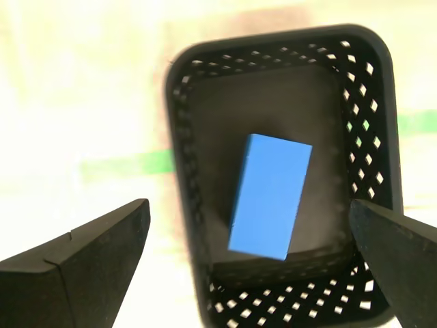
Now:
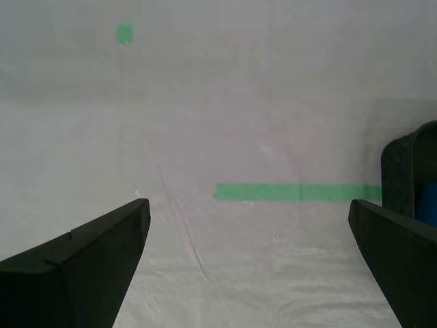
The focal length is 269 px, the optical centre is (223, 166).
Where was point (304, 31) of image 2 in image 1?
out of view
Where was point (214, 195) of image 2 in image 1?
out of view
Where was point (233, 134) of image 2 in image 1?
out of view
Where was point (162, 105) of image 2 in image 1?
out of view
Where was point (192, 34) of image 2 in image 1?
out of view
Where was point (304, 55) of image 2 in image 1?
out of view
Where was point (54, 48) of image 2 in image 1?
out of view
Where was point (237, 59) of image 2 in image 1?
out of view
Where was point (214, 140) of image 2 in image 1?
out of view
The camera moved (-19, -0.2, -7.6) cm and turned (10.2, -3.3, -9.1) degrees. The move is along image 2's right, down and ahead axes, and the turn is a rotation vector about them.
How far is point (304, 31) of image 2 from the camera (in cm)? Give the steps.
Same point in image 1: out of view, so can't triangulate
Estimated depth ~ 30.8 cm
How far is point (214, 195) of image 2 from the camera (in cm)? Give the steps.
Same point in image 1: out of view, so can't triangulate
Estimated depth ~ 30.1 cm
